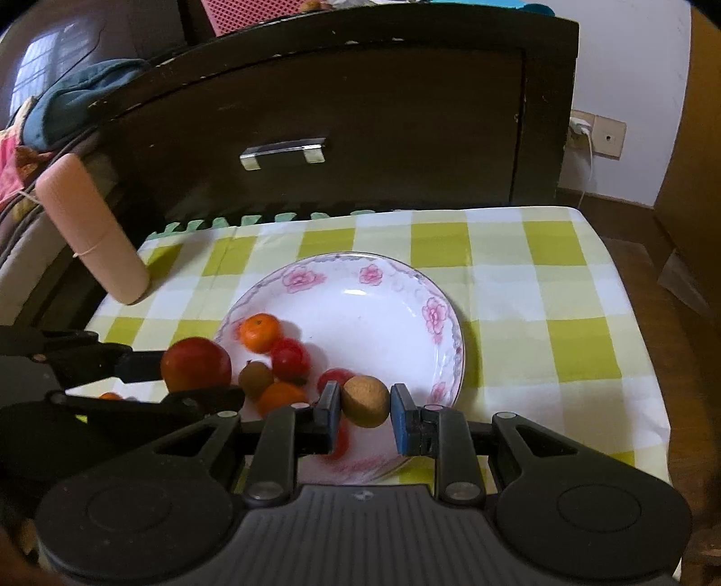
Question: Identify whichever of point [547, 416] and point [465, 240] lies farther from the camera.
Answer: Point [465, 240] is more distant.

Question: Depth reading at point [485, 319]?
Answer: It's 9.7 in away.

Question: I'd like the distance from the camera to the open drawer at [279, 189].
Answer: I don't see any open drawer in this image.

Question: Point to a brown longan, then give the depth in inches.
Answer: [255, 379], 8.5 in

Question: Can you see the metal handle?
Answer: Yes.

